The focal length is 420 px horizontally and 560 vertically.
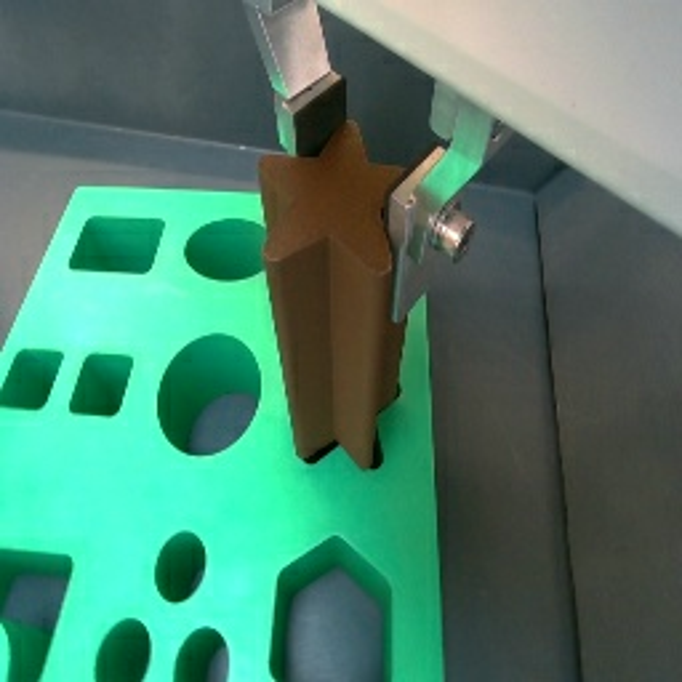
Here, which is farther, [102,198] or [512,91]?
[102,198]

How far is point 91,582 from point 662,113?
0.681 ft

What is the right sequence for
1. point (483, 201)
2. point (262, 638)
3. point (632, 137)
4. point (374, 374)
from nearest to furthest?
point (632, 137)
point (374, 374)
point (262, 638)
point (483, 201)

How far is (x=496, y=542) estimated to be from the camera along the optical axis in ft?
0.722

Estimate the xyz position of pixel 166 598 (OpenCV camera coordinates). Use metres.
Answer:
(-0.069, 0.080, 0.171)

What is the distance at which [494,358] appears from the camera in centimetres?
26.7

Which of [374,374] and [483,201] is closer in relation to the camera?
[374,374]

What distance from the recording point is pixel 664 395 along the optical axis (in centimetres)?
20.0

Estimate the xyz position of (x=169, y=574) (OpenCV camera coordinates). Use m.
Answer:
(-0.072, 0.076, 0.180)

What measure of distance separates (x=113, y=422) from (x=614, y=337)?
0.875ft

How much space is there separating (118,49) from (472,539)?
37.0cm

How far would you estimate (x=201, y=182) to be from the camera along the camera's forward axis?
0.345 metres

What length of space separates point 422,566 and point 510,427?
0.109 m

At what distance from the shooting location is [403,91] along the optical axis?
308 mm

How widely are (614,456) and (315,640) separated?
0.163 metres

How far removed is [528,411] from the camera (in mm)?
251

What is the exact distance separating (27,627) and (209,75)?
294mm

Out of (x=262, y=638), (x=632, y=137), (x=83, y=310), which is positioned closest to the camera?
(x=632, y=137)

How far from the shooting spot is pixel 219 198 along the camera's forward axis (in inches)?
10.37

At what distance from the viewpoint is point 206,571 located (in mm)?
169

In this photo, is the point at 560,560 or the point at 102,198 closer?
the point at 560,560

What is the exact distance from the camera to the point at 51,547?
17.5 cm

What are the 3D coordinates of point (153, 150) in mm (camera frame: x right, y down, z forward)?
(-158, -125, 362)
